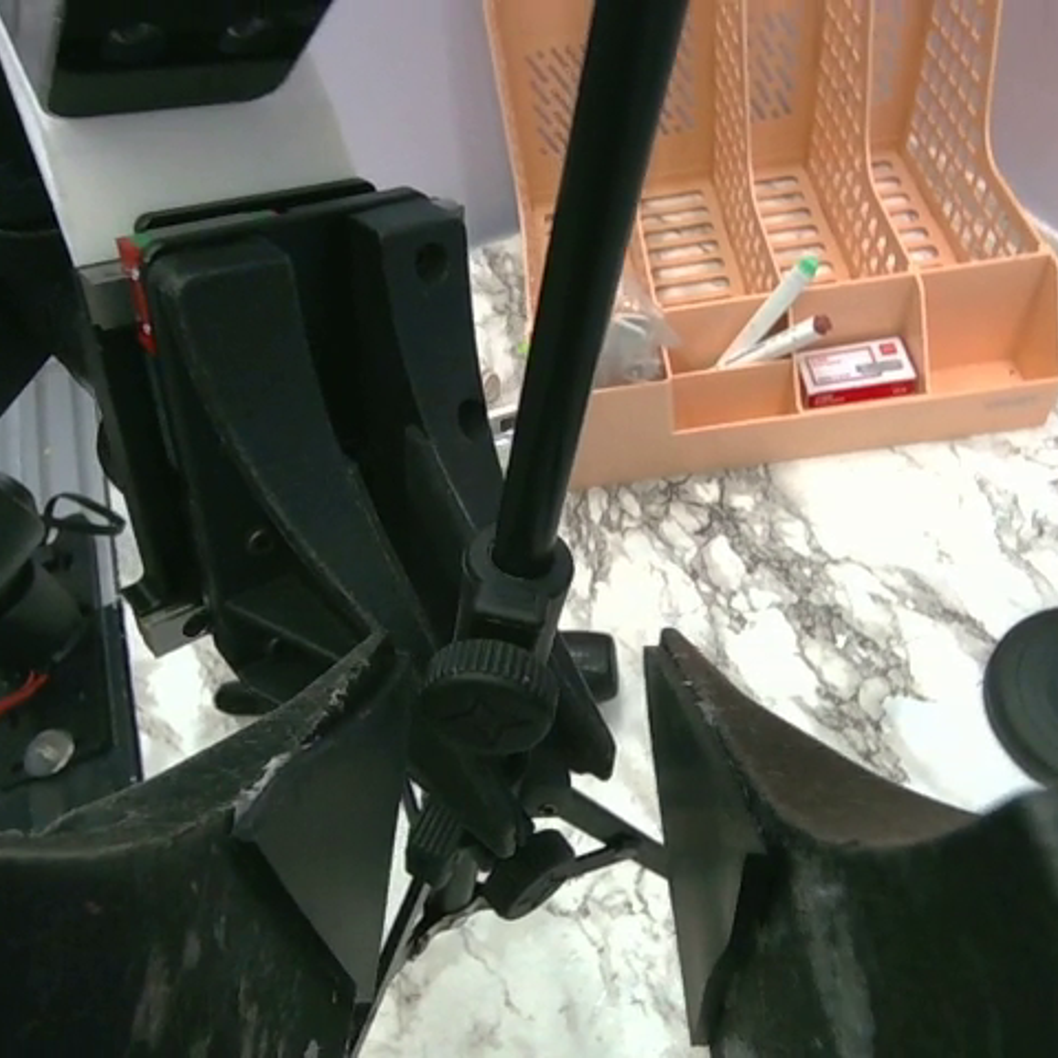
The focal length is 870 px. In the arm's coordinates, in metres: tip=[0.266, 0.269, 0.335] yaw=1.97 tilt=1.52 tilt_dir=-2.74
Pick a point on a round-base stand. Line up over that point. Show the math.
Round-base stand: pixel (1050, 715)
Going straight down, the gripper lands at: (526, 648)
Gap right in the image ≈ 0.222 m
Gap up in the image ≈ 0.114 m (measured in the arm's xy plane; from this camera angle, the point appears below the landing spot)
Image right, in the arm's axes = (cos(yaw), sin(yaw)) = (cos(1.97), sin(1.97)) = (-0.389, 0.921)
Image up, in the arm's axes = (-sin(yaw), cos(yaw)) = (-0.921, -0.389)
Move = gap right · image right + gap up · image up = 0.222 · (-0.389, 0.921) + 0.114 · (-0.921, -0.389) = (-0.191, 0.160) m
New position = tip + move = (0.266, 0.269) + (-0.191, 0.160) = (0.075, 0.429) m
Length of the move = √((-0.191)² + 0.160²) = 0.249 m
Lined up before the move (within 0.02 m)? 0.249 ≥ 0.02, so no
